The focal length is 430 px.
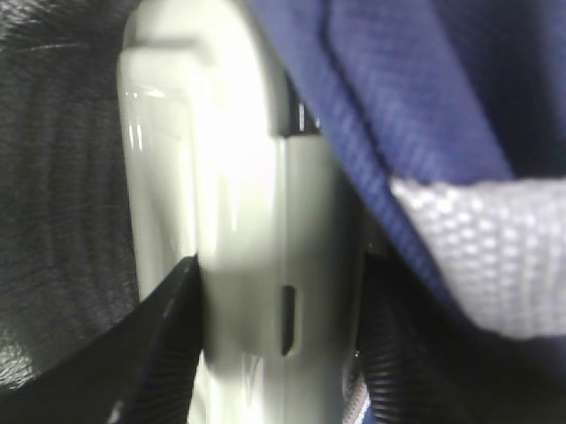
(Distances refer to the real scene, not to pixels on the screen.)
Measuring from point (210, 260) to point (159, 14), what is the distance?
62 millimetres

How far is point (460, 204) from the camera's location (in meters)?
0.066

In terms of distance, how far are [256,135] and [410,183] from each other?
0.034 m

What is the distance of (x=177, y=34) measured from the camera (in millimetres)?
102

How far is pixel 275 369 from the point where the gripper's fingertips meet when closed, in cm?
2.4

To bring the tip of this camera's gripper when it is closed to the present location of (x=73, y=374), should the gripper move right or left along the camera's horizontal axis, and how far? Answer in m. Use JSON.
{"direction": "left", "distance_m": 0.031}

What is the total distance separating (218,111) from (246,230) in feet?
0.087

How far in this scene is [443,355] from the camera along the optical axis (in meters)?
0.073

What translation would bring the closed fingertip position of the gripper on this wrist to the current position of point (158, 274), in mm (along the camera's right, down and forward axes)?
(-37, -1, 12)

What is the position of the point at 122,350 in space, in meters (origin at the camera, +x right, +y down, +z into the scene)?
(-0.028, 0.026, 0.075)

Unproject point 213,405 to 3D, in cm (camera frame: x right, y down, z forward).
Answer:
(-1.9, 5.5, 11.4)

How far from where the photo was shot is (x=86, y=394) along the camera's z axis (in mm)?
62

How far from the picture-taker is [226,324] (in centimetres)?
10.3

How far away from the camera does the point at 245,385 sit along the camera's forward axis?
0.347ft

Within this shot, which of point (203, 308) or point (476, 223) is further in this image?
point (203, 308)

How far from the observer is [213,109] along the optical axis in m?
0.095

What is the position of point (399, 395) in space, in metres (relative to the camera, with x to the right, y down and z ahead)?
(0.023, 0.041, 0.089)

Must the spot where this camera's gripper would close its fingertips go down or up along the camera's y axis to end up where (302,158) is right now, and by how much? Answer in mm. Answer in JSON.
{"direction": "up", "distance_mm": 33}

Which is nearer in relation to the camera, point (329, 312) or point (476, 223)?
point (476, 223)

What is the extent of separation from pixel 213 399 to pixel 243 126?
0.072 m

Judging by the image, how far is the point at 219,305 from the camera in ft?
0.337

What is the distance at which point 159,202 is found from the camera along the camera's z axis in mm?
125

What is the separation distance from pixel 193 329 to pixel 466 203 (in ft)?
0.235

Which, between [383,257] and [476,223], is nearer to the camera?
[476,223]

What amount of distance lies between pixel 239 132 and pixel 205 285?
3.9cm
